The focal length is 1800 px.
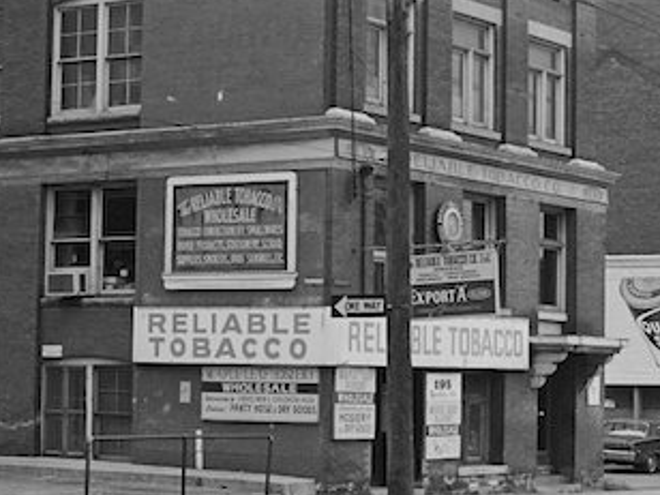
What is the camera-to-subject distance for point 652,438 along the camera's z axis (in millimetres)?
47705

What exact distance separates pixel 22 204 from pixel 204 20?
5.23 meters

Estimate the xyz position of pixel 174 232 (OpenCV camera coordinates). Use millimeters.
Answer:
(-2820, -273, 32831)

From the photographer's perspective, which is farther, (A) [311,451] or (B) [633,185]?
(B) [633,185]

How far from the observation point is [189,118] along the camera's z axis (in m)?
33.2

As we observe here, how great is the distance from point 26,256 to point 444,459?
8.88m

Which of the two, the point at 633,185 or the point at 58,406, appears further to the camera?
the point at 633,185

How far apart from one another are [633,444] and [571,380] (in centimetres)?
850

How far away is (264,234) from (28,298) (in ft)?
18.2

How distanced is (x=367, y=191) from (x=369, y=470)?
4.95 metres

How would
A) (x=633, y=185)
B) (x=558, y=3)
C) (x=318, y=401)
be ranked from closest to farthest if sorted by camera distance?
(x=318, y=401)
(x=558, y=3)
(x=633, y=185)

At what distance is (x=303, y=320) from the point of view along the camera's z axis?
31203 millimetres

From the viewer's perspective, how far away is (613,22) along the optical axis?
58.5 metres

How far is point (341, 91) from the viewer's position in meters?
31.9

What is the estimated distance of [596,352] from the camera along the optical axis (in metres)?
38.4

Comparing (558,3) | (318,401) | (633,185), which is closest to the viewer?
(318,401)

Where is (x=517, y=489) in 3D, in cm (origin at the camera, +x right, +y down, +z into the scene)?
(376, 485, 3613)

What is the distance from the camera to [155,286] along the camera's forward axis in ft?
109

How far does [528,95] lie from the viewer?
3739cm

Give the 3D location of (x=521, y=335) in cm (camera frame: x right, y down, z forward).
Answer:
(382, 175, 3582)

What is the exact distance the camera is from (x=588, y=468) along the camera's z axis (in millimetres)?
38801

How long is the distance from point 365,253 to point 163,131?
4.38 m
